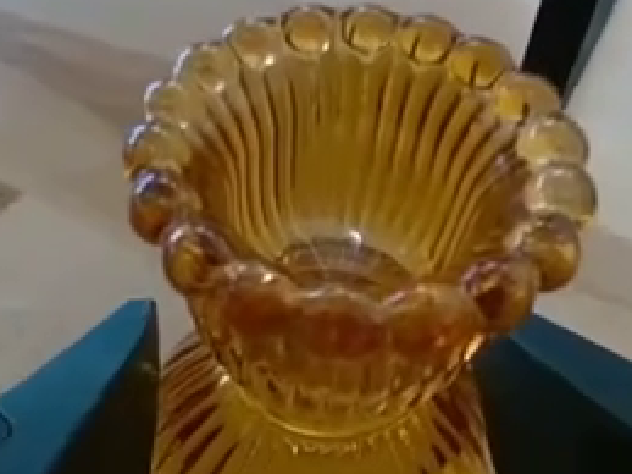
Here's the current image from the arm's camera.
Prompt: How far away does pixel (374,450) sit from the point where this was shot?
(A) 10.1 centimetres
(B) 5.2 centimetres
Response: (A)

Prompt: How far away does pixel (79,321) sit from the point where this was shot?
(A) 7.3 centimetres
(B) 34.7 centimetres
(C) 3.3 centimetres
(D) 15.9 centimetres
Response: (D)

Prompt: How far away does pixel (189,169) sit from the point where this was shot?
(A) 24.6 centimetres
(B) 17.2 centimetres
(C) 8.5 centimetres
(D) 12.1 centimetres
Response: (C)

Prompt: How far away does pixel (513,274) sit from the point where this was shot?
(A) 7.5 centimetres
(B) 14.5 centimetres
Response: (A)

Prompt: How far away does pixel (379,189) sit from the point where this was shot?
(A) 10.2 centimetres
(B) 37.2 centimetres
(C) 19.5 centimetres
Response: (A)

